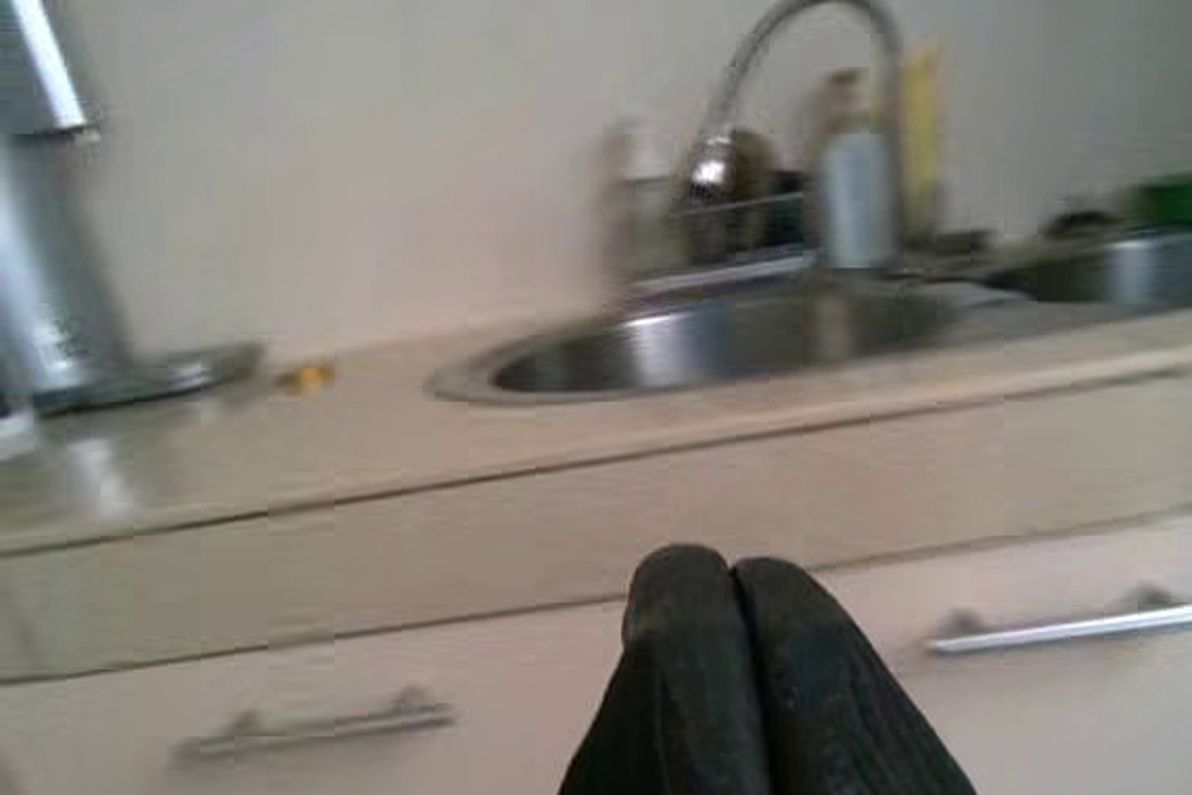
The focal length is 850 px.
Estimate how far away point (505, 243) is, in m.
0.87
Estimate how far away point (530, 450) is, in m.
0.39
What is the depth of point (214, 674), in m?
0.41
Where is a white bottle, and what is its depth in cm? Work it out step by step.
Pixel: (852, 172)
Endpoints: (855, 70), (855, 268)
Apparent span = 268 - 70 = 198 px
Real span ≈ 18.4 cm
Depth = focal length * real span / apparent span = 850 * 18.4 / 198 = 79.0 cm
